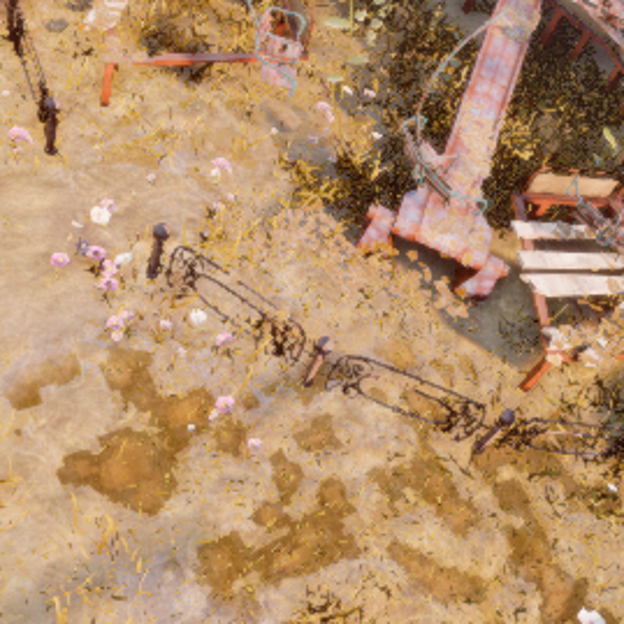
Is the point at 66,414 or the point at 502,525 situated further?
the point at 502,525

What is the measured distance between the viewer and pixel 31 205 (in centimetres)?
825

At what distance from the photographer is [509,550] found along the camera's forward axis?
7.42 metres

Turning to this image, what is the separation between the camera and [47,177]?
8.54 m

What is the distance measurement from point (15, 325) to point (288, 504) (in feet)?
9.96

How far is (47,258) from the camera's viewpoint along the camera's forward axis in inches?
312

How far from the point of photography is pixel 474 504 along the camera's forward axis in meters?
7.59

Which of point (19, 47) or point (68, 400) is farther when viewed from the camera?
point (19, 47)

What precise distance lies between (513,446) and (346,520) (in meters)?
2.07

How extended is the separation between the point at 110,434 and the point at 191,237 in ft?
8.26

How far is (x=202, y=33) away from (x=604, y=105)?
7.38 m

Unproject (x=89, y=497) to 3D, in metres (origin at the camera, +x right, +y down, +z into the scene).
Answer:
(-1.79, 1.51, 6.68)

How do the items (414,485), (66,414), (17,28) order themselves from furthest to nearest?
(17,28)
(414,485)
(66,414)

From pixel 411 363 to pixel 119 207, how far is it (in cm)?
369

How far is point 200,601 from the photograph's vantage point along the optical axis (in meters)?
6.42

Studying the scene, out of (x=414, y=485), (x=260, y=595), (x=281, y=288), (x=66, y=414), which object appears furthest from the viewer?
(x=281, y=288)

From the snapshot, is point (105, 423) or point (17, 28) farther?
point (17, 28)

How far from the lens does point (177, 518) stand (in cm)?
675

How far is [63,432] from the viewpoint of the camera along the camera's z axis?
692 cm

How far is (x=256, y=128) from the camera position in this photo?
32.9 ft

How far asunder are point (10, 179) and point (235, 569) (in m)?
4.74

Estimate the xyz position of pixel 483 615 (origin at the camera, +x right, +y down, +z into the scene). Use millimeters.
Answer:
(1633, 2787, 6981)

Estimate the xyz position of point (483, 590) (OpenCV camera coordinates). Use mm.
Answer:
(1662, 2599, 7091)
